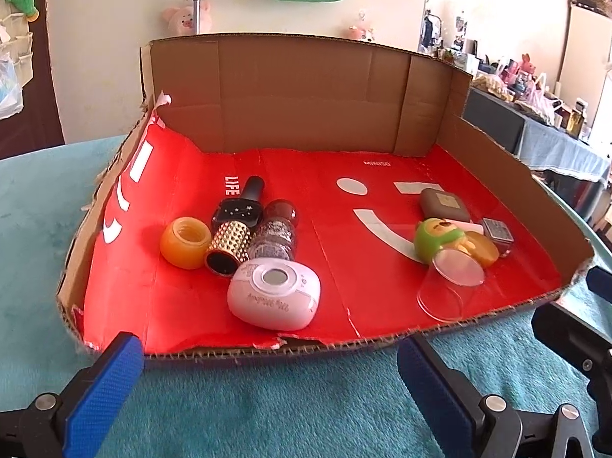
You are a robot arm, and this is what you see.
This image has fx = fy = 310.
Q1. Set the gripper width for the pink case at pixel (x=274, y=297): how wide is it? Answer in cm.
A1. A grasp on the pink case at pixel (x=274, y=297) requires a jaw opening of about 5.0 centimetres.

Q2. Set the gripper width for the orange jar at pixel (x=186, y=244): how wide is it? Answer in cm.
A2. A grasp on the orange jar at pixel (x=186, y=244) requires a jaw opening of about 3.3 centimetres.

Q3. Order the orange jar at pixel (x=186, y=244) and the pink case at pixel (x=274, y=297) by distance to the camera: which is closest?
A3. For the orange jar at pixel (x=186, y=244) versus the pink case at pixel (x=274, y=297), closer to the camera is the pink case.

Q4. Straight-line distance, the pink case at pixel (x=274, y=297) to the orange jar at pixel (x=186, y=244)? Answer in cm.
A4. Measured in 3D, the distance from the pink case at pixel (x=274, y=297) to the orange jar at pixel (x=186, y=244) is 6.9 centimetres.

